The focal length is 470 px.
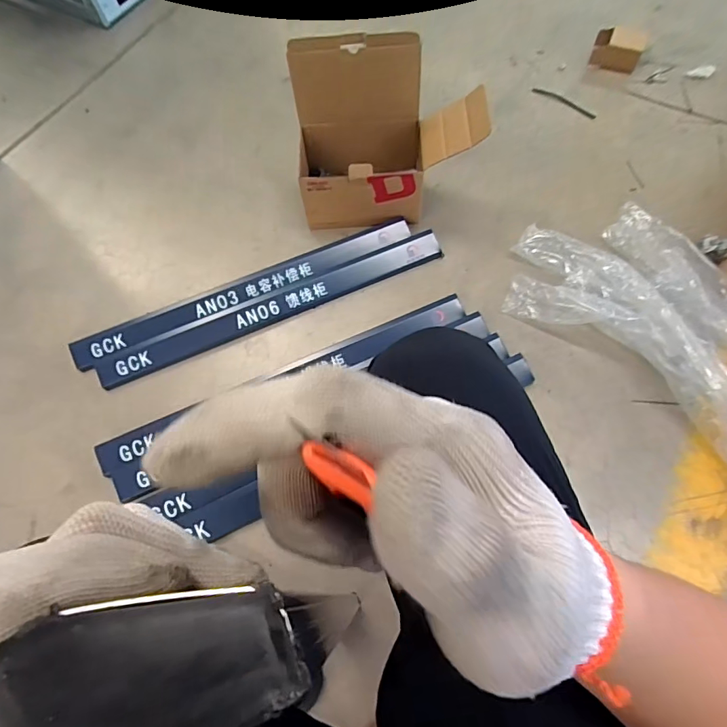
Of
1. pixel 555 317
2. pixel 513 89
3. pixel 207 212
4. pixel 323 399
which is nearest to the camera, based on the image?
pixel 323 399

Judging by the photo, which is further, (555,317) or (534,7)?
(534,7)

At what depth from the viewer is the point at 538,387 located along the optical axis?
973 millimetres

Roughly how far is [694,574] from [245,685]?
3.343ft

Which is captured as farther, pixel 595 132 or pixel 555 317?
pixel 595 132

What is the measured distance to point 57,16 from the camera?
179.9cm

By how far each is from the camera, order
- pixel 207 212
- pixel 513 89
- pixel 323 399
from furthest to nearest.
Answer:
pixel 513 89
pixel 207 212
pixel 323 399

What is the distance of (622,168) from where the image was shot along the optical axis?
4.031ft

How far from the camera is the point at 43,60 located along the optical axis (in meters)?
1.580

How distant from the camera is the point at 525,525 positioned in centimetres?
12.7

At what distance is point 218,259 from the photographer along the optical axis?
45.29 inches

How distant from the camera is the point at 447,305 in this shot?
103.0 centimetres

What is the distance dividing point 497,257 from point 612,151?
1.681 ft

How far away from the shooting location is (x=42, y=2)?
181.1 centimetres

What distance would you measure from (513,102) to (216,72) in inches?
35.93

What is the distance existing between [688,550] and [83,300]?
54.66 inches

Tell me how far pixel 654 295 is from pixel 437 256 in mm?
484

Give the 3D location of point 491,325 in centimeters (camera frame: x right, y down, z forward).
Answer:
(28.5, -8.5, 104.3)

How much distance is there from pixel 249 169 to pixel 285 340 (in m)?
0.532

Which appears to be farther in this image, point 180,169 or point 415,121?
point 180,169

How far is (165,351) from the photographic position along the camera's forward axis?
1025 mm

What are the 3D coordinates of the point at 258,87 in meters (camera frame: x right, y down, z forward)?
(-0.317, -0.835, 1.418)

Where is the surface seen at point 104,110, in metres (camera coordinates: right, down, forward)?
(-0.798, -0.779, 1.444)
